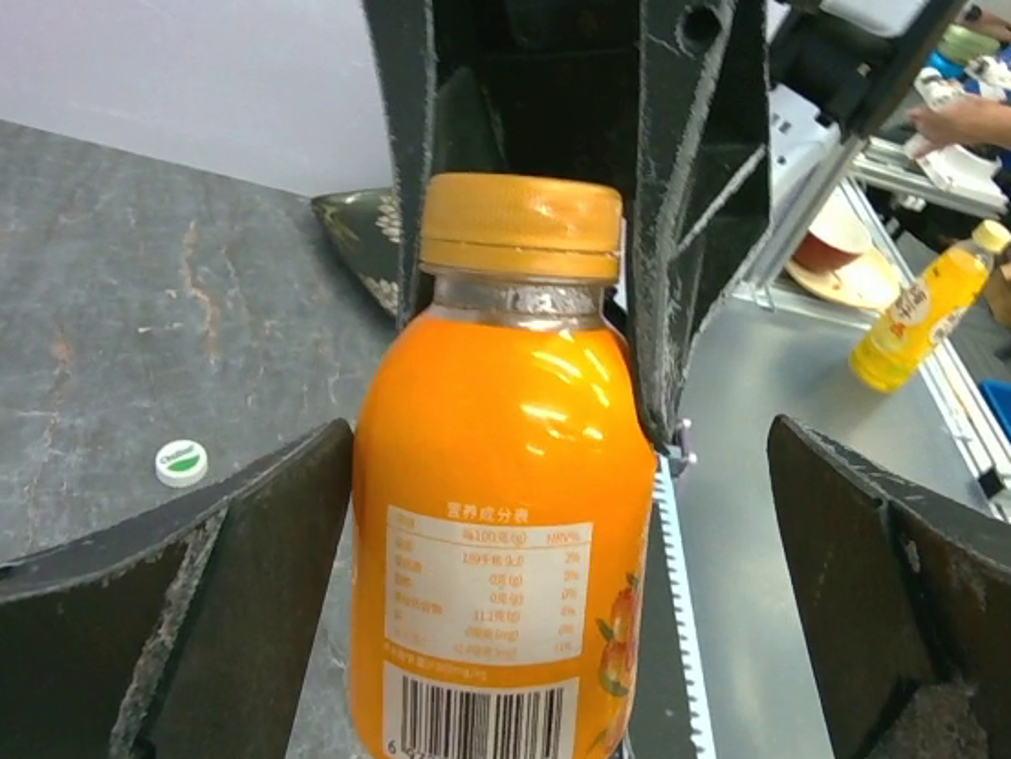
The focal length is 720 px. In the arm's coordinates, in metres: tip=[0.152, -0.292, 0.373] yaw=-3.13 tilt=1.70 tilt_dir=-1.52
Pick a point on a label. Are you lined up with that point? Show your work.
Label: at (477, 593)
Going straight down, the gripper lands at: (559, 427)
Offset right in the image: about -0.013 m
Offset up in the image: about -0.036 m
Image right, in the arm's axes = (cos(yaw), sin(yaw)) = (cos(-3.13), sin(-3.13)) = (-1.000, -0.012)
Image up, in the arm's axes = (-sin(yaw), cos(yaw)) = (0.012, -1.000)
Move = offset right * image right + offset up * image up = -0.013 * (-1.000, -0.012) + (-0.036) * (0.012, -1.000) = (0.013, 0.036) m
Target = tip + move = (0.152, -0.292) + (0.013, 0.036) = (0.165, -0.256) m
Length of the move = sqrt(0.013^2 + 0.036^2) = 0.038 m
Lined up (within 0.02 m)? 0.038 >= 0.02, so no
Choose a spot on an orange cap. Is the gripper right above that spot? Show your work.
Orange cap: at (493, 224)
Going straight down, the gripper lands at: (559, 427)
Offset right in the image: about -0.024 m
Offset up in the image: about 0.011 m
Image right, in the arm's axes = (cos(yaw), sin(yaw)) = (cos(-3.13), sin(-3.13)) = (-1.000, -0.012)
Image up, in the arm's axes = (-sin(yaw), cos(yaw)) = (0.012, -1.000)
Move = offset right * image right + offset up * image up = -0.024 * (-1.000, -0.012) + 0.011 * (0.012, -1.000) = (0.024, -0.011) m
Target = tip + move = (0.152, -0.292) + (0.024, -0.011) = (0.176, -0.303) m
Length of the move = sqrt(0.024^2 + (-0.011)^2) = 0.026 m
Lined up (within 0.02 m)? 0.026 >= 0.02, so no
